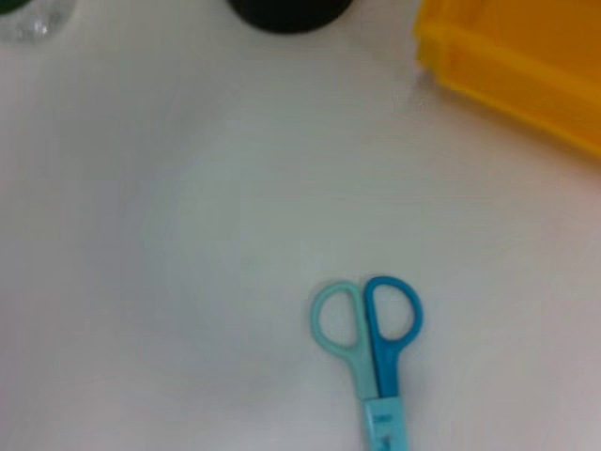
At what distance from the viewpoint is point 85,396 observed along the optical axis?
271 mm

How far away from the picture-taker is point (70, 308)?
0.284 m

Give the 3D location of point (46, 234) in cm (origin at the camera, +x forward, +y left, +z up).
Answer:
(29.6, 13.4, -0.4)

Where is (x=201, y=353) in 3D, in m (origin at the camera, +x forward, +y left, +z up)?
(0.273, 0.050, -0.061)

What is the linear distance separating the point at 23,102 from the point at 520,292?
28.1 centimetres

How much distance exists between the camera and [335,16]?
1.040ft

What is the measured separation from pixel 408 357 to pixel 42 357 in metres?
0.175

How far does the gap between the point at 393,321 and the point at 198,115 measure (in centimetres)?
15.1

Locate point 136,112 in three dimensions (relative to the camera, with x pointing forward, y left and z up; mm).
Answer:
(313, 93, 63)

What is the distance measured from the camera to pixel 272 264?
0.927 ft

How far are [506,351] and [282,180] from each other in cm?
13.6

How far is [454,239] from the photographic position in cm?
27.9

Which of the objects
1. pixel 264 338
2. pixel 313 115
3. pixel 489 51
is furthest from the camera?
pixel 313 115

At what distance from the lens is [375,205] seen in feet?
0.943

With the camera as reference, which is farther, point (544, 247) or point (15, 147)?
point (15, 147)

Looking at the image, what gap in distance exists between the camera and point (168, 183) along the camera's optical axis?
0.299m

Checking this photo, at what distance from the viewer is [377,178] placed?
29.1 cm

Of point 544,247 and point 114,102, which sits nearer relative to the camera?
point 544,247

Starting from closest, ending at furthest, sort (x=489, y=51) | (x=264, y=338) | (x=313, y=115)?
(x=489, y=51), (x=264, y=338), (x=313, y=115)

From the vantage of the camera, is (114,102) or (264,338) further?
(114,102)

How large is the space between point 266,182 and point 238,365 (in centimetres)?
9.3

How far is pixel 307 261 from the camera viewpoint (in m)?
0.281

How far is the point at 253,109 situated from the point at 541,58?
153mm
